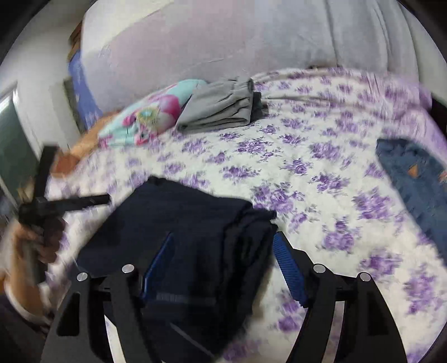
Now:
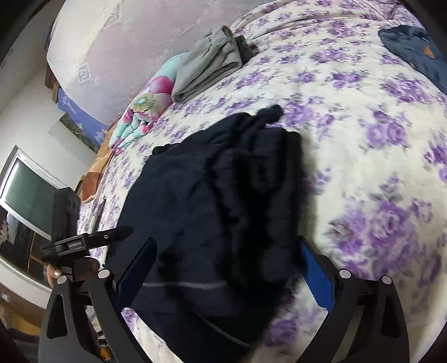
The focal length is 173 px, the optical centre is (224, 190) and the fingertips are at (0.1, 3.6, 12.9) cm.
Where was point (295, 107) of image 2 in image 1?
[281, 195]
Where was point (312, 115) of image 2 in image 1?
[291, 209]
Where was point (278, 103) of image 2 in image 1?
[270, 188]
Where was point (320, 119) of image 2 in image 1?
[295, 214]
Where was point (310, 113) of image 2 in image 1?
[290, 206]
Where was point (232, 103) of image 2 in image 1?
[230, 165]
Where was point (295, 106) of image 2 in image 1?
[281, 194]
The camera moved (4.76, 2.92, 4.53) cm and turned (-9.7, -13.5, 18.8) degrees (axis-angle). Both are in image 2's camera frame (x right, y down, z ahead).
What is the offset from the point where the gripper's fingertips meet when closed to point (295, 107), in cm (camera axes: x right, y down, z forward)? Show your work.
Same point in image 1: (281, 195)
Lens distortion: too large to triangulate
Depth ≈ 16.9 cm
Right of the camera ≈ 8.1 cm
Down from the camera ≈ -9.5 cm
Offset = (right, down, depth) - fingertips = (8.1, -9.5, 16.9) - (0.1, 3.6, 12.9) = (8.0, -13.1, 4.0) cm
Between the fingers? no
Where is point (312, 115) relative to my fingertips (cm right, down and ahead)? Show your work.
Same point in image 1: (291, 209)
Lens distortion: too large to triangulate
Depth ≈ 14.9 cm
Right of the camera ≈ 9.0 cm
Down from the camera ≈ -7.6 cm
Offset = (right, down, depth) - fingertips = (9.0, -7.6, 14.9) - (0.1, 3.6, 12.9) = (8.9, -11.2, 2.0) cm
Between the fingers? no
